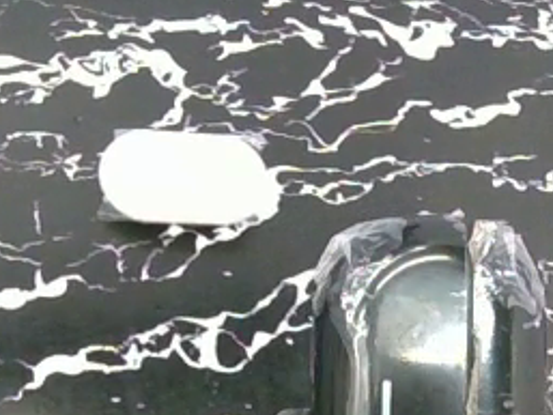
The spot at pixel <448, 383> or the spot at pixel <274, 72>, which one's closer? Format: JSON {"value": "spot at pixel <448, 383>"}
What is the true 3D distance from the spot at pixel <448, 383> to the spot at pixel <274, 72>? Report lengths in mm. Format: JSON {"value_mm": 320}
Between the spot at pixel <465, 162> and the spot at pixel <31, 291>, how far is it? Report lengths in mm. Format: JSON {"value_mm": 210}
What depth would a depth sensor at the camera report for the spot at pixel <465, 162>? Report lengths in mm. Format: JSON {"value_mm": 422}
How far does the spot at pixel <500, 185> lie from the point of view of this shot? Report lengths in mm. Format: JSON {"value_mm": 419}
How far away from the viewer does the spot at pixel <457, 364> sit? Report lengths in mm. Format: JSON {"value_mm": 127}
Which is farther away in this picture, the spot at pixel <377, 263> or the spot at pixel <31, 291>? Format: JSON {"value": "spot at pixel <31, 291>"}
